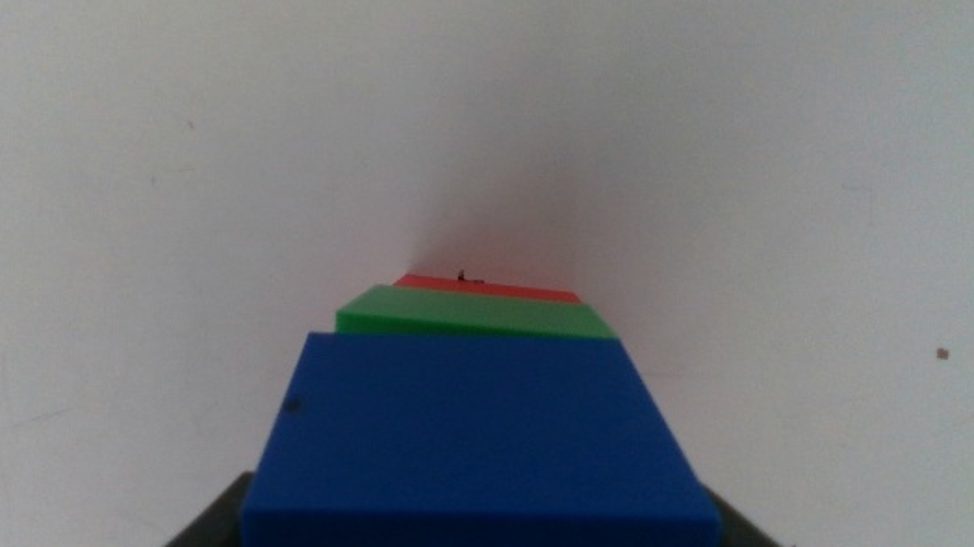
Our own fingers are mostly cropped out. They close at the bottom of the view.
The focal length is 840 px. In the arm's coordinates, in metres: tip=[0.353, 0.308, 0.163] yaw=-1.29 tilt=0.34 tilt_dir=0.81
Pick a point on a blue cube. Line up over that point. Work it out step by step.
Blue cube: pixel (472, 442)
Going straight down, the gripper lands at: (464, 535)
Gap right in the picture ≈ 0.001 m
Gap up in the picture ≈ 0.012 m
Picture right, in the arm's axes = (cos(yaw), sin(yaw)) = (cos(-1.29), sin(-1.29)) = (0.277, -0.961)
Picture up, in the arm's axes = (-sin(yaw), cos(yaw)) = (0.961, 0.277)
Move = gap right × picture right + gap up × picture up = 0.001 × (0.277, -0.961) + 0.012 × (0.961, 0.277) = (0.012, 0.002) m
Goal = tip + move = (0.353, 0.308) + (0.012, 0.002) = (0.365, 0.310) m
Length of the move = √(0.012² + 0.002²) = 0.012 m
Lined up already (within 0.02 m)? 0.012 < 0.02, so yes
